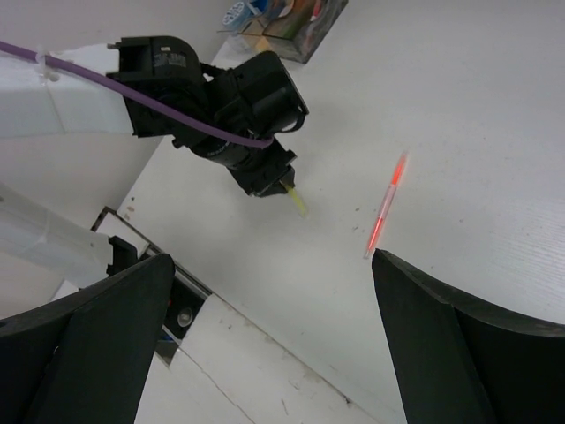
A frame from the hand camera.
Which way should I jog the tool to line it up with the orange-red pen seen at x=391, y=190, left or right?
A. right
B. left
A
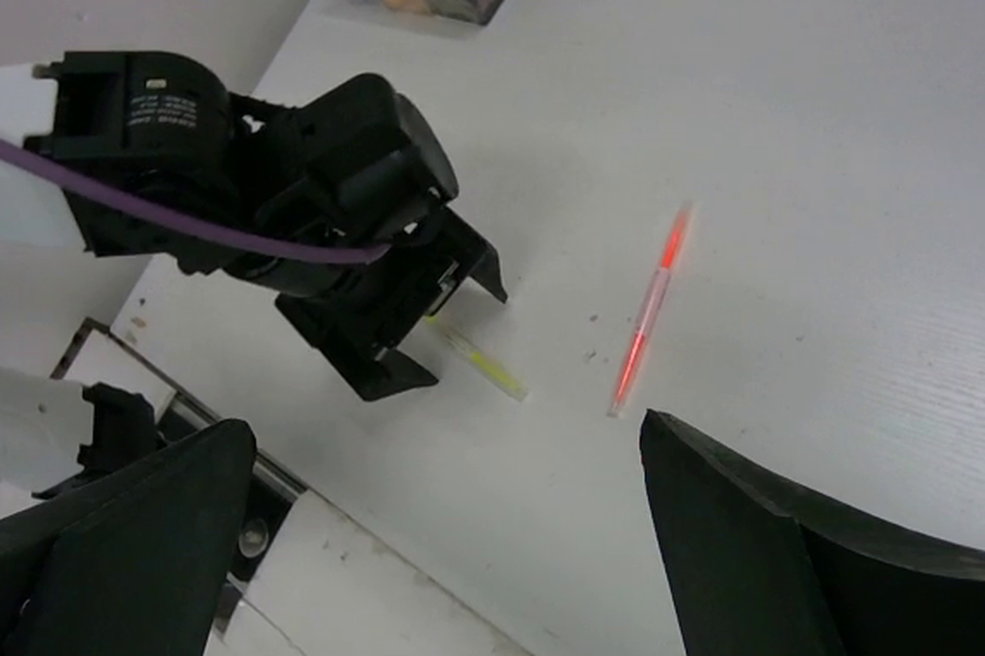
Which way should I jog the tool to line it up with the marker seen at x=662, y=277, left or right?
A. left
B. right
B
